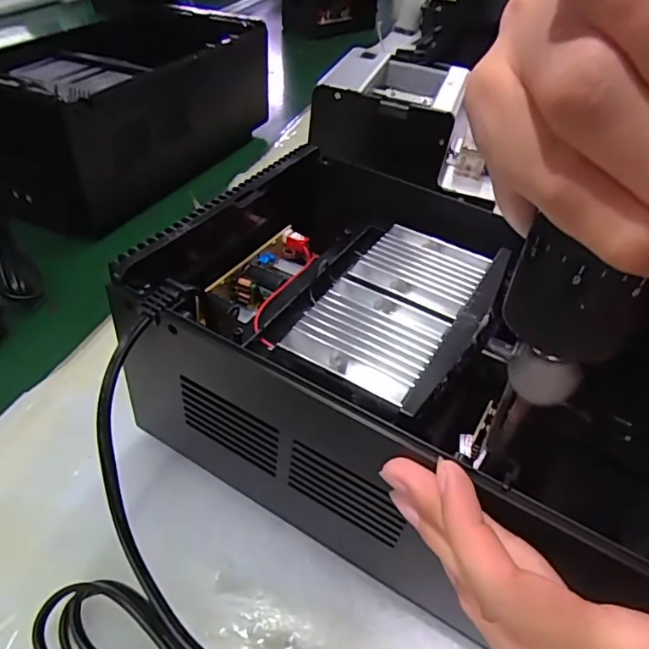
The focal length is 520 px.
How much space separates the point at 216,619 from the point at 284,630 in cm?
3.6

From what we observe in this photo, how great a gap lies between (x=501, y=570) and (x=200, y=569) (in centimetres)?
17.9

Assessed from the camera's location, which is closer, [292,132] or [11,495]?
[11,495]

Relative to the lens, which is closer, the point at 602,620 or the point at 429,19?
the point at 602,620

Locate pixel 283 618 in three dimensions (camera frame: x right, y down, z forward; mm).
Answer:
(-22, 153, 265)

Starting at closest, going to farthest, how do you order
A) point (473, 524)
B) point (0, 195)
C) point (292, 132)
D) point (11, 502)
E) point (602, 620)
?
point (602, 620), point (473, 524), point (11, 502), point (0, 195), point (292, 132)

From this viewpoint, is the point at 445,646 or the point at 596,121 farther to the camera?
the point at 445,646

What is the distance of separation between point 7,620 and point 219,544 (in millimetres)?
109

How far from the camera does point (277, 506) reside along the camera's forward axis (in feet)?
0.934

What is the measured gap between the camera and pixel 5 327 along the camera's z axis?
0.413 metres

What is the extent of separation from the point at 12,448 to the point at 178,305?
17.5 centimetres

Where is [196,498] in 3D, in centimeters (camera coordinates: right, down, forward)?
(-7.7, 10.5, 30.6)

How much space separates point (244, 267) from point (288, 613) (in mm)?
196

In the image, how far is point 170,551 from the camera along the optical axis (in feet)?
0.916

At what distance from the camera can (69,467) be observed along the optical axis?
307 mm

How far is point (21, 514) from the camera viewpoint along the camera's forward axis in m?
0.287

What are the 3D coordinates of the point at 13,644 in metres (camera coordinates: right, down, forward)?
(-0.150, 0.154, 0.237)

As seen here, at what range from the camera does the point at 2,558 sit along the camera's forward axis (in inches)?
10.49

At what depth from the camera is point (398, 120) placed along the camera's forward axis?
0.453 metres

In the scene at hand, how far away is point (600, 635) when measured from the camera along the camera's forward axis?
144 mm

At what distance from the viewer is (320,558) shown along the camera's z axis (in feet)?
0.949

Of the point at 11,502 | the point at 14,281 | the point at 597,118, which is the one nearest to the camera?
the point at 597,118

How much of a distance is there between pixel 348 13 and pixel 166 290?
123.5 cm
